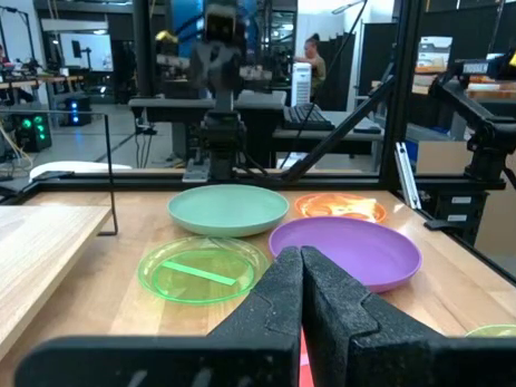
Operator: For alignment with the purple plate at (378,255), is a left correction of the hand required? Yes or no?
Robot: No.
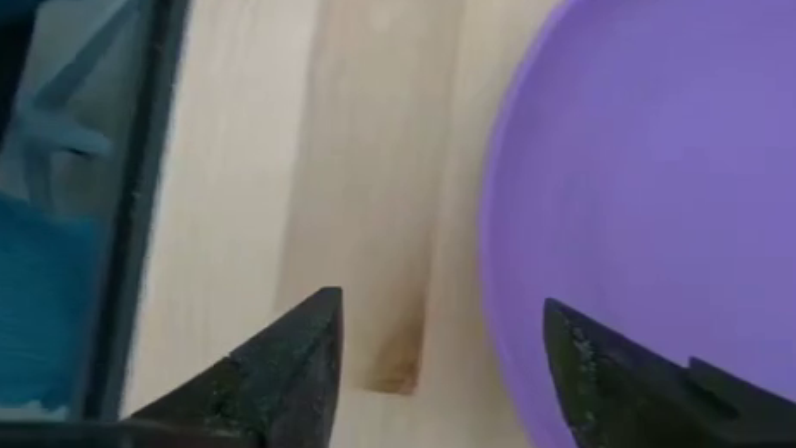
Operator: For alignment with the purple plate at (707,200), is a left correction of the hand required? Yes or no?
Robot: No.
